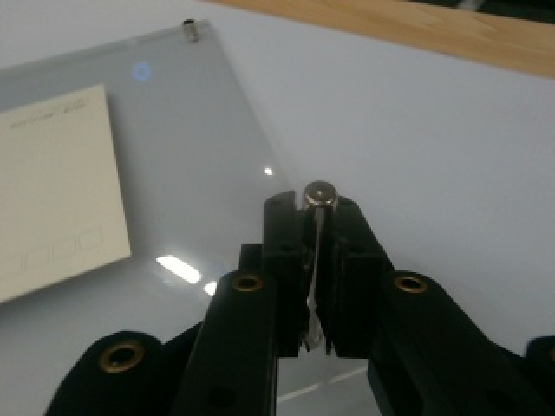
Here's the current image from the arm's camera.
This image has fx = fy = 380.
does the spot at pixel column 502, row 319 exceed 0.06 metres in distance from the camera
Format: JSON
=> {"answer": true}
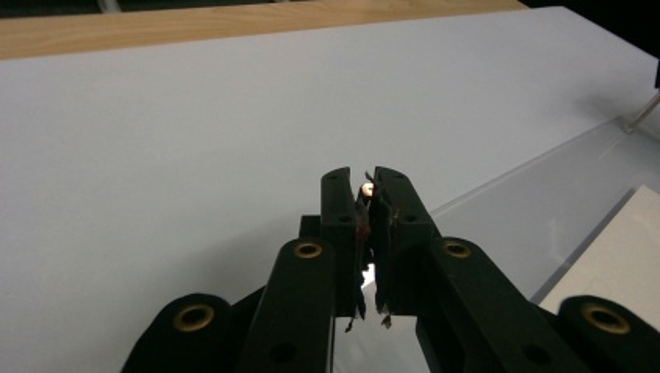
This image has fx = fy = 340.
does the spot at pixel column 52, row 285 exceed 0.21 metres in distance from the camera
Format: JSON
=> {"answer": false}
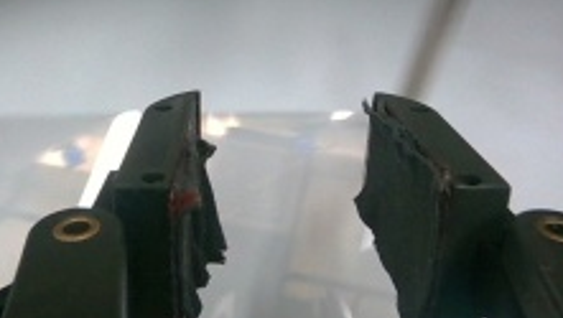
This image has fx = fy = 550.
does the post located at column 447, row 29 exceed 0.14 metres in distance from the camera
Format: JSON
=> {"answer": true}
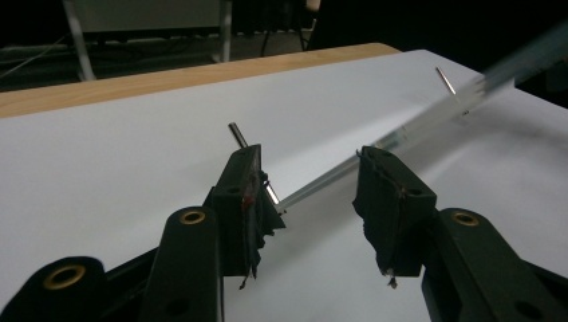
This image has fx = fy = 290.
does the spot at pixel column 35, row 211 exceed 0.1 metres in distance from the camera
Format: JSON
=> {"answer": true}
